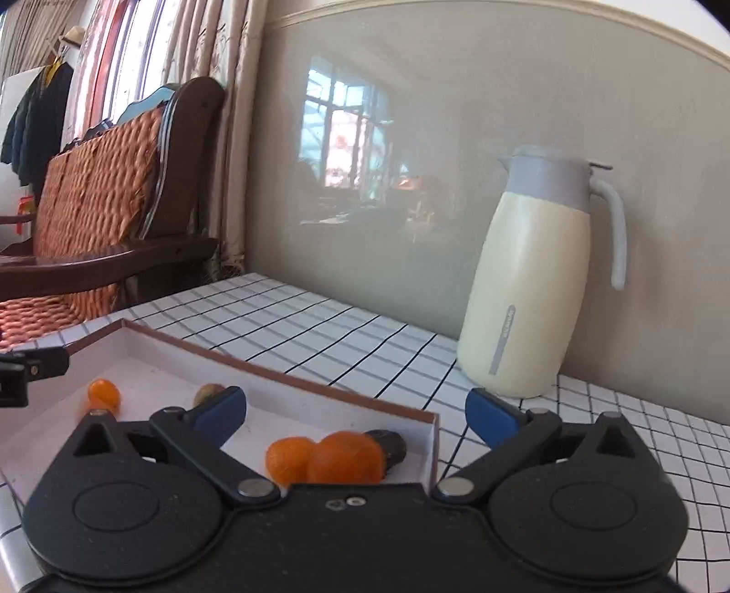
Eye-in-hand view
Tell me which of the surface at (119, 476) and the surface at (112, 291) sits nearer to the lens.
the surface at (119, 476)
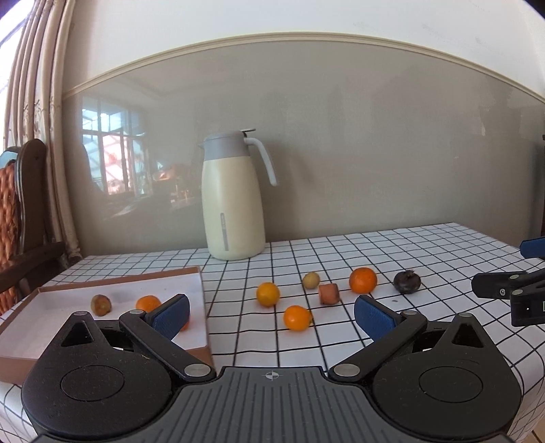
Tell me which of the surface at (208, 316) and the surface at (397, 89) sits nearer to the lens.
the surface at (208, 316)
